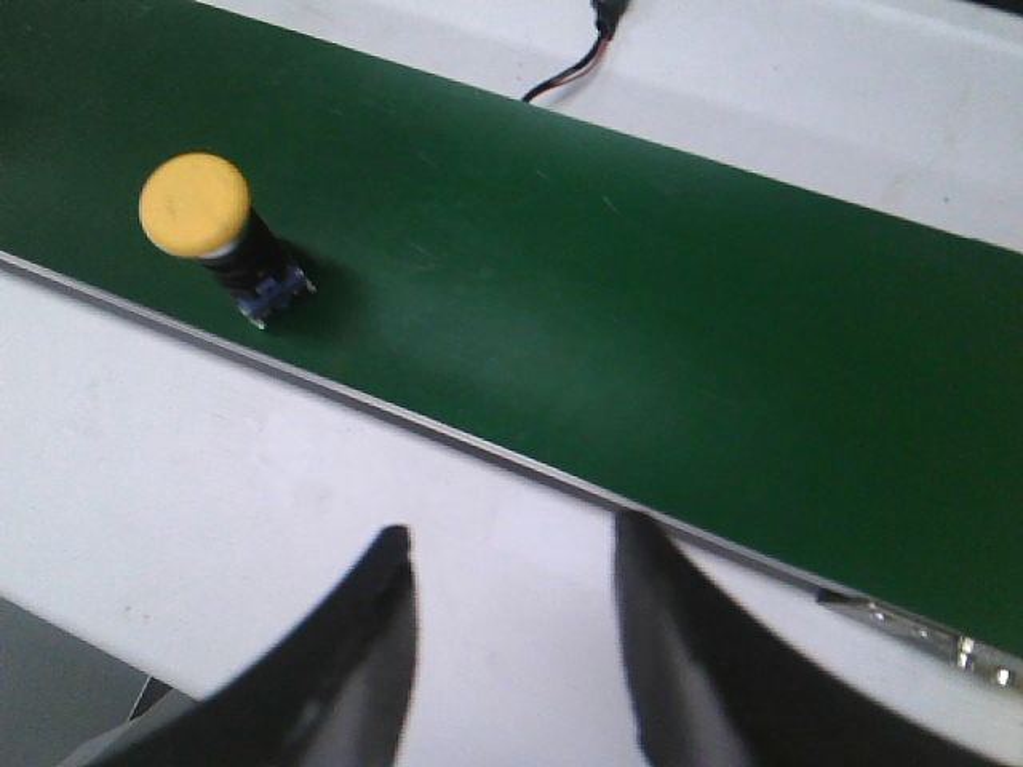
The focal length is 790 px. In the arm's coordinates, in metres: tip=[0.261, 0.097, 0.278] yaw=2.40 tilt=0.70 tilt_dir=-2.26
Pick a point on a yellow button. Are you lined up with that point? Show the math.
Yellow button: pixel (194, 203)
Spot straight below the gripper: (554, 621)
Gap right in the image ~ -0.108 m
Gap up in the image ~ 0.127 m
Image right, in the arm's axes = (cos(yaw), sin(yaw)) = (cos(2.40), sin(2.40)) = (-0.737, 0.675)
Image up, in the arm's axes = (-sin(yaw), cos(yaw)) = (-0.675, -0.737)
Move = gap right * image right + gap up * image up = -0.108 * (-0.737, 0.675) + 0.127 * (-0.675, -0.737) = (-0.006, -0.166) m
Target = tip + move = (0.261, 0.097) + (-0.006, -0.166) = (0.255, -0.069) m
Distance to move = sqrt((-0.006)**2 + (-0.166)**2) = 0.166 m
Lined up (within 0.02 m)? 0.166 >= 0.02, so no
